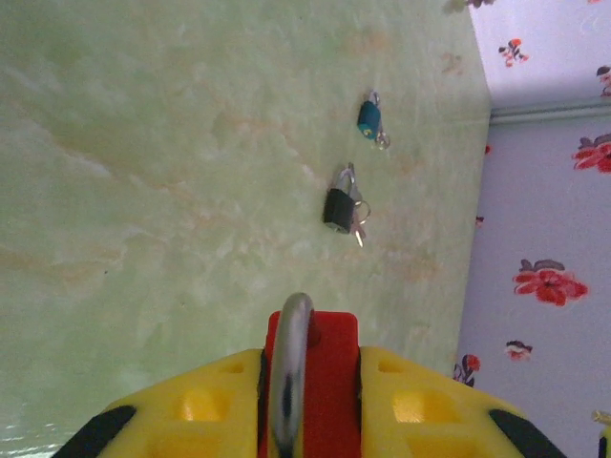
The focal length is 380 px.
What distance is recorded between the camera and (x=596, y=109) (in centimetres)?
73.3

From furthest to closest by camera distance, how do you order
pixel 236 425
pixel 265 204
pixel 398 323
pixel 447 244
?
pixel 447 244 → pixel 398 323 → pixel 265 204 → pixel 236 425

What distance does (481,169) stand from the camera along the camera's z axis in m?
0.774

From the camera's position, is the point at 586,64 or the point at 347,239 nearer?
the point at 347,239

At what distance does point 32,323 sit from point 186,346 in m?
0.074

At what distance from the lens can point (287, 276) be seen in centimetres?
26.1

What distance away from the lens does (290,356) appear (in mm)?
63

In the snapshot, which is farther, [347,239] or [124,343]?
[347,239]

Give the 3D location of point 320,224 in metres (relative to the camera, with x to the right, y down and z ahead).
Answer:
(0.011, -0.003, 0.291)

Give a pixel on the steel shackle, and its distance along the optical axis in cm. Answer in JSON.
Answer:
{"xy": [290, 372], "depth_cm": 6.2}

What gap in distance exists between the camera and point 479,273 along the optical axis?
2.531ft

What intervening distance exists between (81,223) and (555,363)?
2.543 ft

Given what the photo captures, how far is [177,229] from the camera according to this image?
0.609 ft

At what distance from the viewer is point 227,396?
0.068m

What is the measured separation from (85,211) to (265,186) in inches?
4.32

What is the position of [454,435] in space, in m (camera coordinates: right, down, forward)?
(0.023, 0.032, 0.057)

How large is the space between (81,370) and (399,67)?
0.386m

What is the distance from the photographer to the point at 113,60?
155 mm
